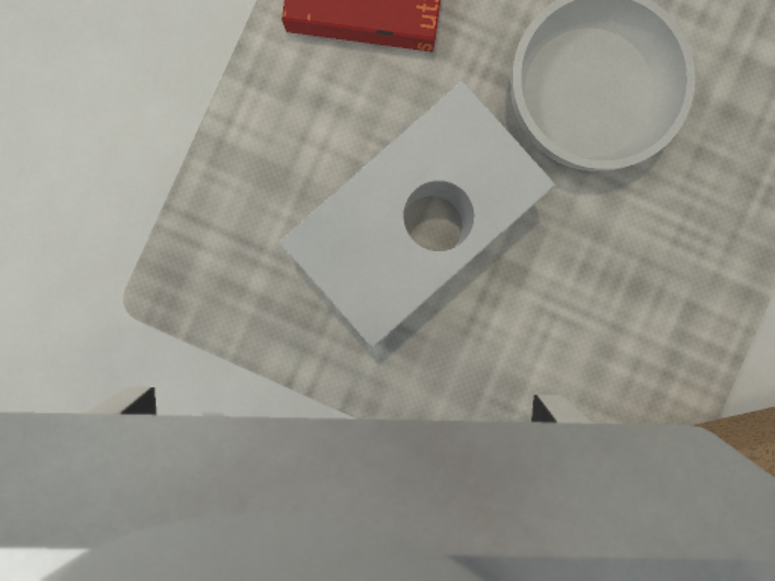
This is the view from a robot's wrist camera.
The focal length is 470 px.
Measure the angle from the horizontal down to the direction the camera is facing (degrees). 89
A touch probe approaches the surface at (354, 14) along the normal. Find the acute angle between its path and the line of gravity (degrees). 0
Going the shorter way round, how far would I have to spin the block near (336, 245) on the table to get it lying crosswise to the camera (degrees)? 42
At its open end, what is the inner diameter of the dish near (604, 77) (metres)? 0.06
